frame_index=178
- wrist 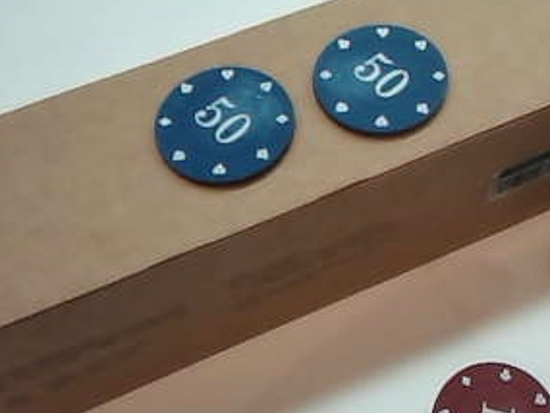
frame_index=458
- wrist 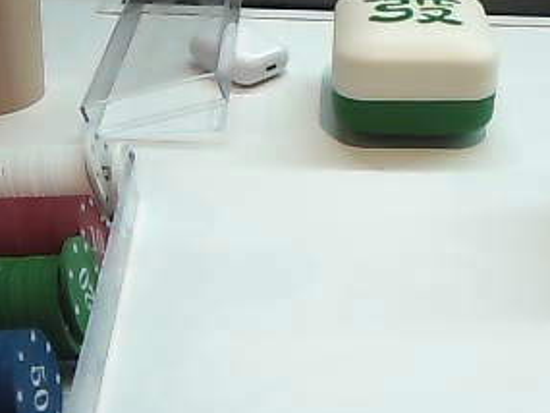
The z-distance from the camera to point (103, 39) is 0.597 meters.
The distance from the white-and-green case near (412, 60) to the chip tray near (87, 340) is 0.209 meters.
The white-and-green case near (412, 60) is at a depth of 0.428 meters.
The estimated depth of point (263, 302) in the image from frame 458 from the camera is 0.360 meters.
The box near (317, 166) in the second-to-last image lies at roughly 0.237 meters from the camera.
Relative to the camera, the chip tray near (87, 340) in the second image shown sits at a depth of 0.317 meters.
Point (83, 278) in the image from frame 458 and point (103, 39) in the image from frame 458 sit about 0.308 meters from each other.
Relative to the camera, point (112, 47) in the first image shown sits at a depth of 0.349 meters.
